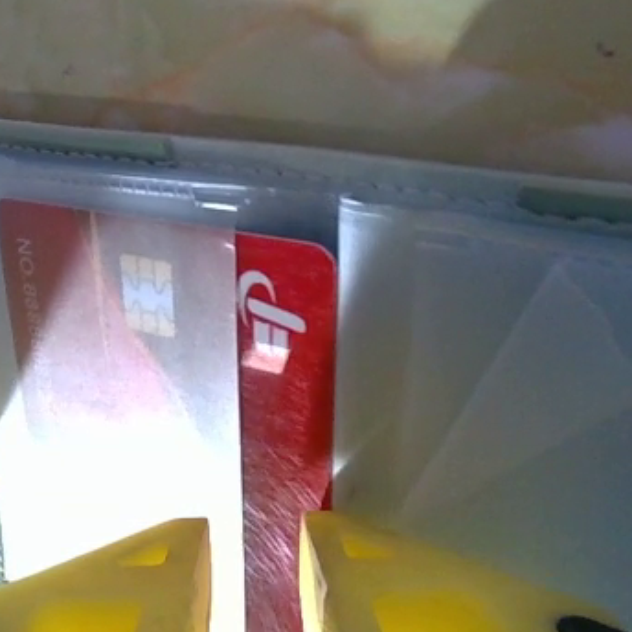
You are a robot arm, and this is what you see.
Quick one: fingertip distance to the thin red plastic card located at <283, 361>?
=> 25 millimeters
